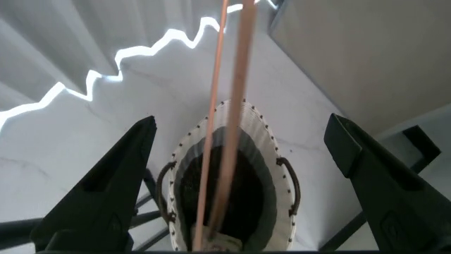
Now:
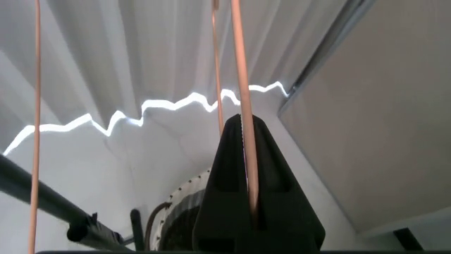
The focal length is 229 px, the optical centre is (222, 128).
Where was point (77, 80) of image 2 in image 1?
[25, 46]
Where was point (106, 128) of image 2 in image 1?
[84, 93]
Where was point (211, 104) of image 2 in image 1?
[192, 39]
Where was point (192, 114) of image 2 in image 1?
[175, 54]
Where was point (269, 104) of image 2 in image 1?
[257, 22]
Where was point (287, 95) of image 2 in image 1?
[276, 7]
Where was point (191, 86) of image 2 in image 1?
[164, 22]
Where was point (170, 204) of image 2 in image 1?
[174, 163]
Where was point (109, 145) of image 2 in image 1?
[94, 110]
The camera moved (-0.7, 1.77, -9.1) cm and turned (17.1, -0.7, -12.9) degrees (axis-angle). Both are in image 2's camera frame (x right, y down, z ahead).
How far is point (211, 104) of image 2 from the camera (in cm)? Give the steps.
Match in image 1: (192, 39)
Lens distortion: small
Corrected for the turn = (192, 39) rotated by (-17.1, 0.7, 12.9) degrees = (209, 107)
Parallax in y = 107 − 104 = 3 px, too small to triangulate
Estimated depth ≈ 139.3 cm
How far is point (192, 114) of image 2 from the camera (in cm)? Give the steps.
Match in image 1: (175, 54)
Lens distortion: small
Corrected for the turn = (175, 54) rotated by (-17.1, 0.7, 12.9) degrees = (190, 117)
Parallax in y = 117 − 114 = 3 px, too small to triangulate
Estimated depth ≈ 133.7 cm
